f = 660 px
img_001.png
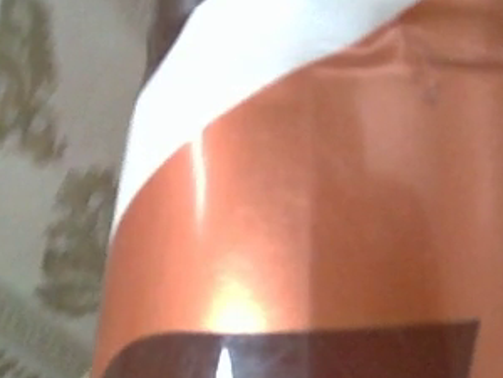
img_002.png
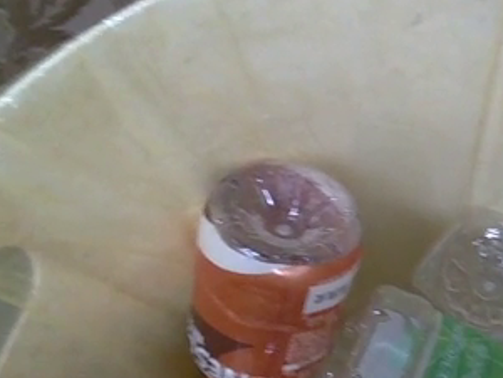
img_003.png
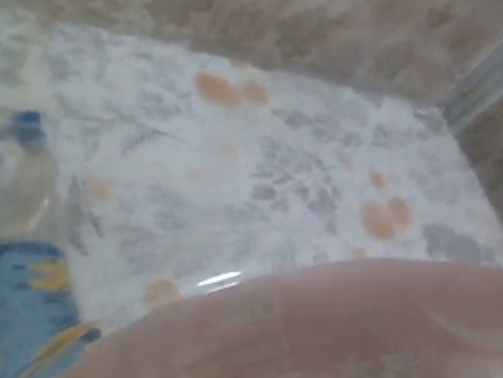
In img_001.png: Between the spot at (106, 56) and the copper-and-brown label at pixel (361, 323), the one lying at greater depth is the spot at (106, 56).
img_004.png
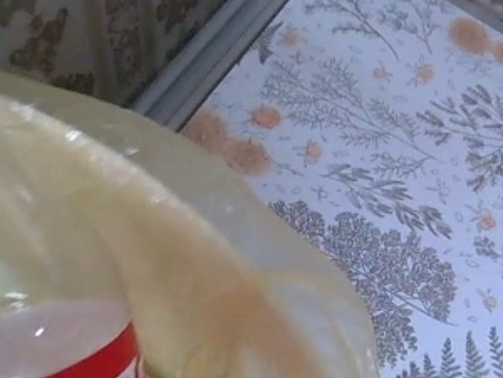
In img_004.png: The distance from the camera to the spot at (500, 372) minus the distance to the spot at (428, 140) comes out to -8.3 centimetres.
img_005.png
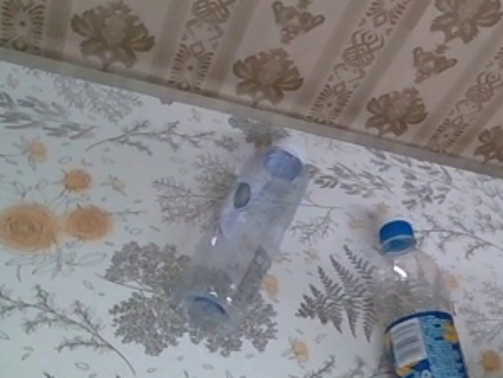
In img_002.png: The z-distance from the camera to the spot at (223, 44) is 20.1 centimetres.
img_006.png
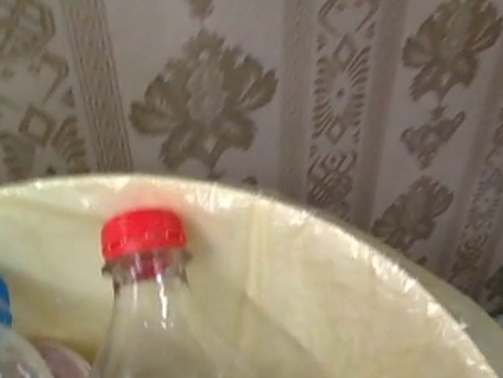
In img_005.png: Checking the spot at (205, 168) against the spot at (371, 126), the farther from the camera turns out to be the spot at (371, 126).
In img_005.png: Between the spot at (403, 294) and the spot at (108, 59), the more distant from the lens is the spot at (108, 59).
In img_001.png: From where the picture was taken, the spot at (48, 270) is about 20.5 centimetres away.
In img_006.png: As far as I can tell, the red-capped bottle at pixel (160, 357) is 22.7 centimetres from the camera.
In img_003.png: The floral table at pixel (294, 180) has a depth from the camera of 55.2 centimetres.
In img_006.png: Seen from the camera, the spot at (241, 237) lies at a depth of 25.7 centimetres.
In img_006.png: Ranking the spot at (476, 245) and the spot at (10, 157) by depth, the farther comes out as the spot at (476, 245).
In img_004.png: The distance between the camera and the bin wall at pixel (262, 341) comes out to 15.2 centimetres.
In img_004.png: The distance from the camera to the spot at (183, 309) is 18.2 centimetres.
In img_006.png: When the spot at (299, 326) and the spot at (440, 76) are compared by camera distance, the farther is the spot at (440, 76).
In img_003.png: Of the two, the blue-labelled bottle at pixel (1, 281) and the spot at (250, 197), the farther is the spot at (250, 197).
